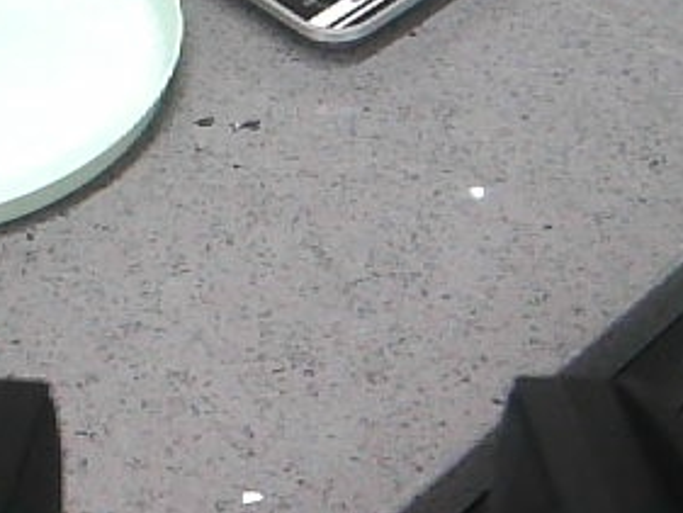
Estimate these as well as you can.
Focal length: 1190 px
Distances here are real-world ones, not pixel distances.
Question: Give me the direct distance from pixel (443, 49) to pixel (552, 382). A rough figure will do. Don't use digits.
Answer: three hundred sixty-six millimetres

Question: Could you figure out which of pixel (552, 382) and pixel (402, 492) is farther away?
Answer: pixel (402, 492)

Question: How far is pixel (18, 127) from me, looking through this camera? A rough figure will do. Don't use digits.
Answer: four hundred thirty-two millimetres

Question: Guess how far pixel (253, 239) is from the lens. A rough figure will do. Don't use digits.
Answer: four hundred two millimetres

Question: Is pixel (443, 49) at less than 800 millimetres from the camera? Reply YES or NO.
Answer: YES

